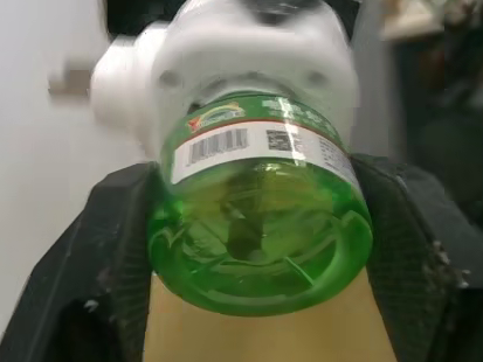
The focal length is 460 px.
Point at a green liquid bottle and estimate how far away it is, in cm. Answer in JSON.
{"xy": [260, 221], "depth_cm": 8.5}
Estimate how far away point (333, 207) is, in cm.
8.2
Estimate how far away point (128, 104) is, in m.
0.133
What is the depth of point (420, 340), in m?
0.070
